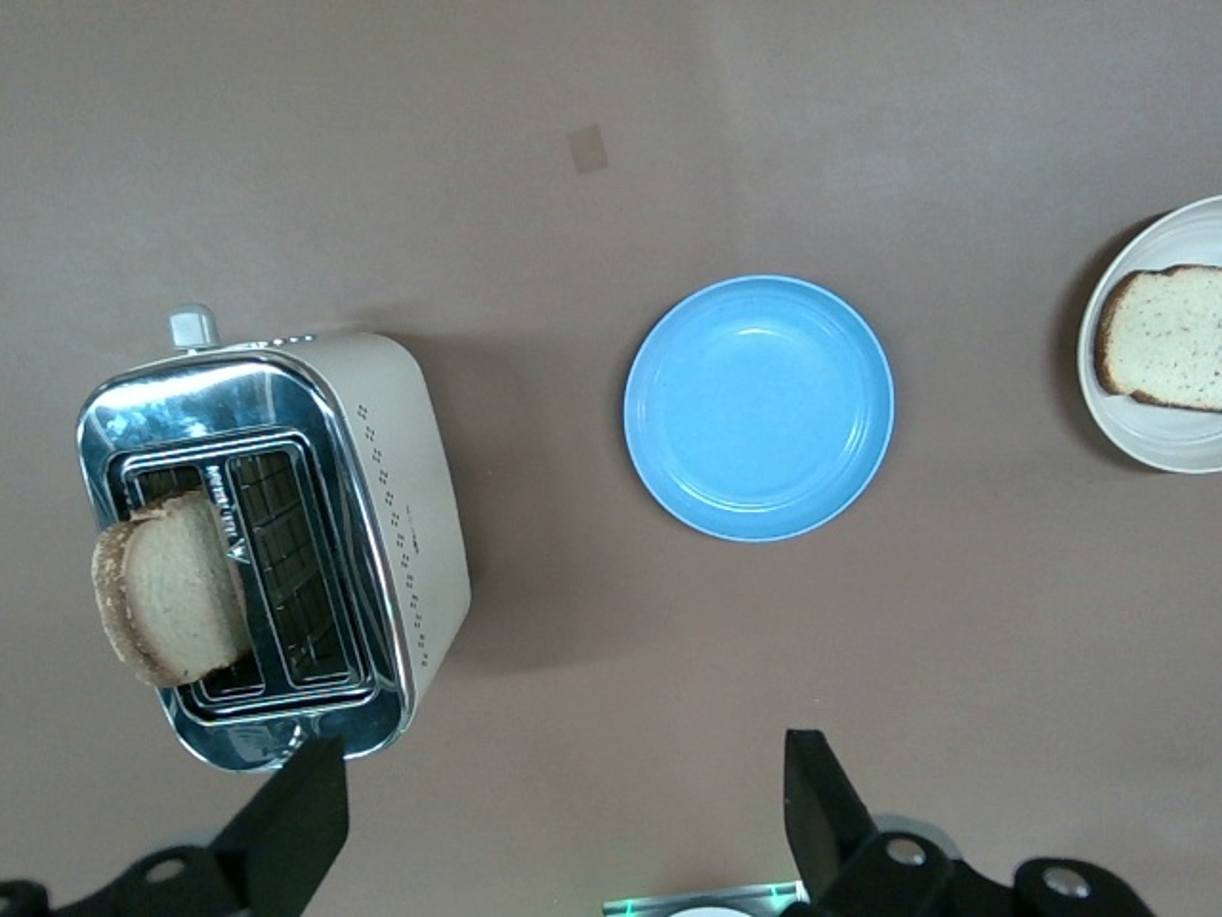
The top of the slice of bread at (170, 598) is 22.8 centimetres above the table.
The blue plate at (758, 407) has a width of 19.8 centimetres.
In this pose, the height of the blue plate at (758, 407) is 1.9 centimetres.
